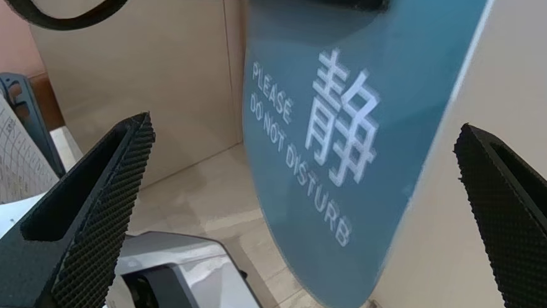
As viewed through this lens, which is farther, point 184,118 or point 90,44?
point 184,118

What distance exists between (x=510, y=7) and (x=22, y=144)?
1.426 feet

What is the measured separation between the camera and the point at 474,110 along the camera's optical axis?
40.6cm

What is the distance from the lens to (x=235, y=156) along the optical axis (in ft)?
3.791

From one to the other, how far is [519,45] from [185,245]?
1.977 ft

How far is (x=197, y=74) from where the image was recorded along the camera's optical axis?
939 millimetres

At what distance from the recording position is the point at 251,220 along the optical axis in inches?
40.72

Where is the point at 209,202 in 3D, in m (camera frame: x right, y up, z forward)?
(-0.177, -0.132, 1.079)

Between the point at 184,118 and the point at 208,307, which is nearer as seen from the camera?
the point at 208,307

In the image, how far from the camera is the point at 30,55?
2.459 ft

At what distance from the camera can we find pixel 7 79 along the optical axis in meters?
0.581

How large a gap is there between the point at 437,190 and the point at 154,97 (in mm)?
649

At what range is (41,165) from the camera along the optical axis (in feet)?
1.227

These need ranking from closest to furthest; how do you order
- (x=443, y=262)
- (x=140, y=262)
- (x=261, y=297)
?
(x=443, y=262) < (x=140, y=262) < (x=261, y=297)

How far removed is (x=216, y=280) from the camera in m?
0.709

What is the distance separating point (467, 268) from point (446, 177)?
15.2 cm

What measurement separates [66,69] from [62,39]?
63mm

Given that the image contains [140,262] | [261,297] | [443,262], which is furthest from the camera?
[261,297]

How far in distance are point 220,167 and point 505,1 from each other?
2.943 feet

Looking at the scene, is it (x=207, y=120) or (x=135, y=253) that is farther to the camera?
(x=207, y=120)

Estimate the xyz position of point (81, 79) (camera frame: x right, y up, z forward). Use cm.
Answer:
(-38.1, 14.6, 77.2)

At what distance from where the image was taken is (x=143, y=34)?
0.788 metres

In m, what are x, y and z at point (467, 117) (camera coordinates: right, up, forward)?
(0.201, 0.039, 0.416)
